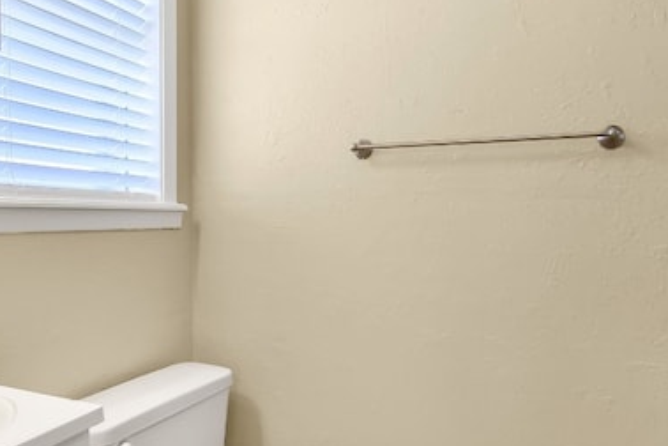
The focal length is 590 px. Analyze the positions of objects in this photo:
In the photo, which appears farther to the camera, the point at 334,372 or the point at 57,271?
the point at 334,372

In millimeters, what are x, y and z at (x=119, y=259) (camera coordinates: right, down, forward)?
(-559, 93, 1522)

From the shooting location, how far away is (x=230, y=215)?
5.71ft

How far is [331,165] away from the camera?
1606mm

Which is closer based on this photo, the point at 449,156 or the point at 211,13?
the point at 449,156

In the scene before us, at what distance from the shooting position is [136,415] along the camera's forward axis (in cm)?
126

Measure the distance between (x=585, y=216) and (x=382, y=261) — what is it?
19.9 inches

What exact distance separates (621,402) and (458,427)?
38cm

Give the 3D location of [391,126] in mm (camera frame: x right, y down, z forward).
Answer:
(150, -253, 1531)

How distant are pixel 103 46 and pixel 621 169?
4.26 ft

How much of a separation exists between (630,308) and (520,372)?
0.94ft

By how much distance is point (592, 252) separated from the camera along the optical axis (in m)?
1.34

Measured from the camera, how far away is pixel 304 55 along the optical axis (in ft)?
5.33

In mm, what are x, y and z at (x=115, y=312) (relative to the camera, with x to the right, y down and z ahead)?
(-562, 229, 1510)

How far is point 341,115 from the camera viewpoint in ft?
5.21

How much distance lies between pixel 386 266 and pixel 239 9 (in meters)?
0.87

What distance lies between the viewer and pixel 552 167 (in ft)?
4.51

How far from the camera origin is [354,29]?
61.5 inches

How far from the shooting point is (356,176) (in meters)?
1.58

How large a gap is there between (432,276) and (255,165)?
1.98ft

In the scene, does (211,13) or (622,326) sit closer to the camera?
(622,326)
